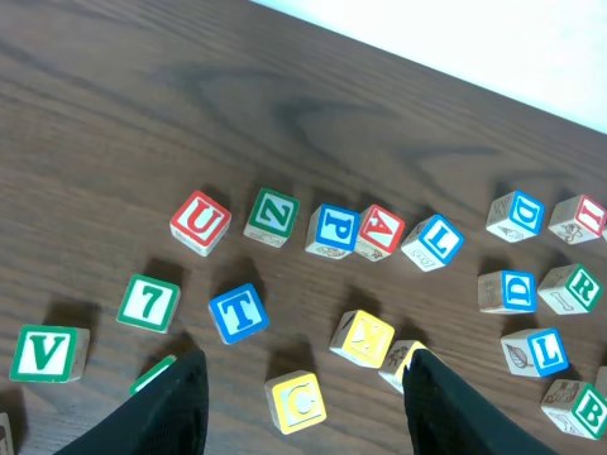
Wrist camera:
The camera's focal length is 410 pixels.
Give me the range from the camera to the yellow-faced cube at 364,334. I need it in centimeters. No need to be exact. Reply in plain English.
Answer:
The yellow-faced cube at 364,334 lies at roughly 28 cm from the camera.
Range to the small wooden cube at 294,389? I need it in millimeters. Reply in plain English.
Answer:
Seen from the camera, the small wooden cube at 294,389 lies at a depth of 257 mm.
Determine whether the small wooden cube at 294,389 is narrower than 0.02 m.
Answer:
No
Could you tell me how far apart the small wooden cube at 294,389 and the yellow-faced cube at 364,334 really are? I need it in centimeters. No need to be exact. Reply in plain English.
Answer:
Measured point to point, the small wooden cube at 294,389 and the yellow-faced cube at 364,334 are 6 cm apart.
